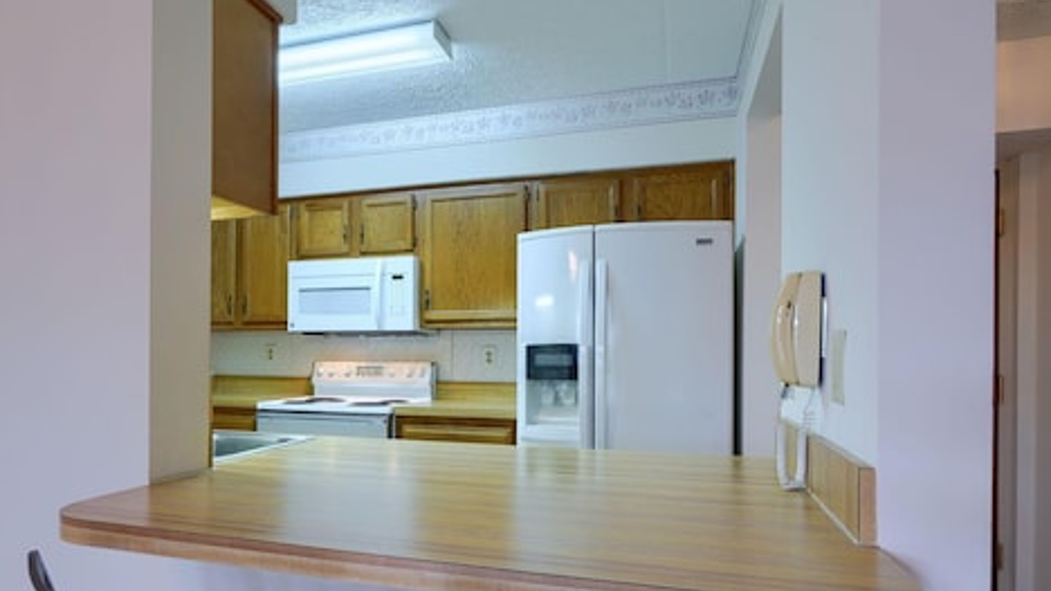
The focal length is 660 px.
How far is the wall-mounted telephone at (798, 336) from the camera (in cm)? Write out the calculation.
Edge pixels: (799, 271), (797, 387)
True size across the line of sight ≈ 21.3 cm
Size in pixels = √((799 − 797)² + (387 − 271)²) = 116 px
Depth = focal length × true size ÷ size in pixels = 660 × 21.3 ÷ 116 = 121.2 cm
